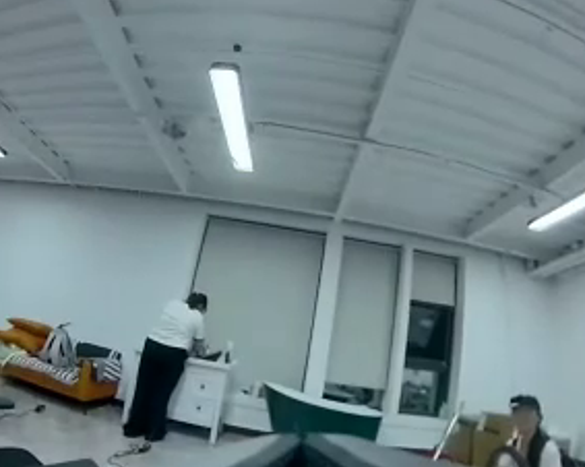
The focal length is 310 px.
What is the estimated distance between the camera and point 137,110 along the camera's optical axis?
229.7 cm

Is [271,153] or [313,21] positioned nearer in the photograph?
[313,21]

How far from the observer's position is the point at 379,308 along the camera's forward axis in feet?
11.711

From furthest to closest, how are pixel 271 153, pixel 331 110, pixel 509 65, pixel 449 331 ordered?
1. pixel 449 331
2. pixel 271 153
3. pixel 331 110
4. pixel 509 65

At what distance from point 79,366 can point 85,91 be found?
2569mm

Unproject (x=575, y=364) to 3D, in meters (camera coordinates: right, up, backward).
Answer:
(3.580, -1.512, -2.875)

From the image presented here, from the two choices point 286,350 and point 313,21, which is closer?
point 313,21

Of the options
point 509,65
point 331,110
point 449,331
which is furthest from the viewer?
point 449,331

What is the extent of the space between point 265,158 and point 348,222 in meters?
1.370

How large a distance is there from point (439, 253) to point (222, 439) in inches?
131.78

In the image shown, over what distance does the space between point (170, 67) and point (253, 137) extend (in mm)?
951

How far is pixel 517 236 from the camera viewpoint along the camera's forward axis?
137.85 inches

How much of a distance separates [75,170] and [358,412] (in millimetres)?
4486

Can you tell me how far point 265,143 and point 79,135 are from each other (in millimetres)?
2061

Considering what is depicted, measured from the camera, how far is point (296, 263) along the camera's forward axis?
3.727 metres

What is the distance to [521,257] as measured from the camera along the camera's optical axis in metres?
3.795

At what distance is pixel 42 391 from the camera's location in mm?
2498

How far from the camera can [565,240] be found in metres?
3.266

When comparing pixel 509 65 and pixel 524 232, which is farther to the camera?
pixel 524 232

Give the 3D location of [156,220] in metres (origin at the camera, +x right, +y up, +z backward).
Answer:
(-1.693, 0.196, -3.715)

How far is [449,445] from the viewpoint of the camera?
8.587 ft

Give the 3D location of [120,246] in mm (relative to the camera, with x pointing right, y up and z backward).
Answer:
(-2109, -122, -3553)

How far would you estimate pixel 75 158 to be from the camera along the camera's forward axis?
3.459 m
